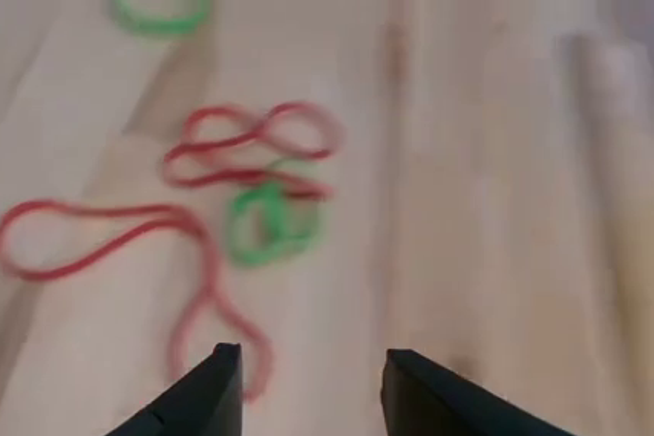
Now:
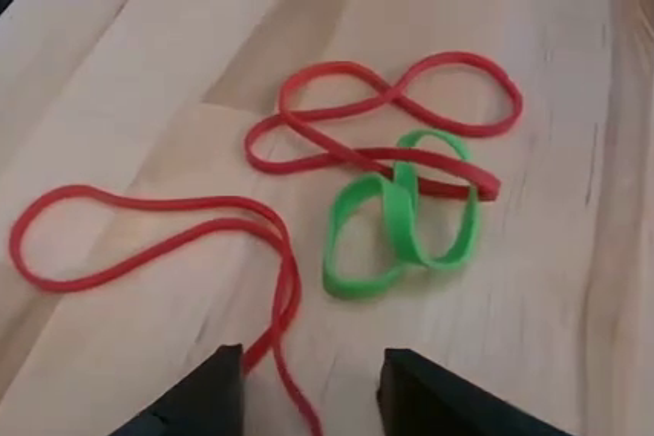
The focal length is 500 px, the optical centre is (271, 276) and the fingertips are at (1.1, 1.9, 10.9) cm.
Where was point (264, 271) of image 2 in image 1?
[189, 253]
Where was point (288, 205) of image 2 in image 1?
[198, 209]
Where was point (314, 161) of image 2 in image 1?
[213, 178]
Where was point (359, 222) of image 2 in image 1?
[247, 217]
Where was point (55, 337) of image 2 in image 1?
[47, 314]
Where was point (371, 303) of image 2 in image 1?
[261, 267]
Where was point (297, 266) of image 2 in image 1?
[212, 248]
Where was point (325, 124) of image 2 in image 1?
[217, 152]
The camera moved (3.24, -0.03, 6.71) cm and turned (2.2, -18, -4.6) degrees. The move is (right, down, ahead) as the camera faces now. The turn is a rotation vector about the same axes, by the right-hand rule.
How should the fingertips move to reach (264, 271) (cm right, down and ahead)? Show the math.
Match in image 1: (189, 253)
Lens distortion: small
With the camera's turn undone = (189, 253) rotated by (-2.2, 18, 4.6) degrees = (349, 272)
Disparity in x = 349 − 264 = 85 px
Pixels from centre = 349 − 271 = 78 px
Depth = (focal length × move right − pixels from centre × move ahead) ÷ disparity = (500 × 3.24 − 78 × 6.71) ÷ 85 = (1620 − 523.38) ÷ 85 = 1096.62 ÷ 85 = 12.9 cm
Right of the camera = (x − centre x) × depth ÷ focal length = (264 − 271) × 12.9 ÷ 500 = -0.2 cm
Down from the camera = (y − centre y) × depth ÷ focal length = (271 − 276) × 12.9 ÷ 500 = -0.1 cm
Offset = (right, down, depth) − fingertips = (-0.2, -0.1, 12.9) − (1.1, 1.9, 10.9) = (-1.3, -2.0, 2.0) cm
Between the fingers? no
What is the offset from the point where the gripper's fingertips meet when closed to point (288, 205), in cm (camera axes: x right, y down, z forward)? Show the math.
Match in image 1: (198, 209)
Lens distortion: small
With the camera's turn undone = (198, 209) rotated by (-2.2, 18, 4.6) degrees = (361, 229)
Disparity in x = 361 − 288 = 73 px
Pixels from centre = 361 − 271 = 90 px
Depth = (focal length × move right − pixels from centre × move ahead) ÷ disparity = (500 × 3.24 − 90 × 6.71) ÷ 73 = (1620 − 603.9) ÷ 73 = 1016.1 ÷ 73 = 13.9 cm
Right of the camera = (x − centre x) × depth ÷ focal length = (288 − 271) × 13.9 ÷ 500 = 0.5 cm
Down from the camera = (y − centre y) × depth ÷ focal length = (205 − 276) × 13.9 ÷ 500 = -2.0 cm
Offset = (right, down, depth) − fingertips = (0.5, -2.0, 13.9) − (1.1, 1.9, 10.9) = (-0.6, -3.9, 3.0) cm
Between the fingers? no
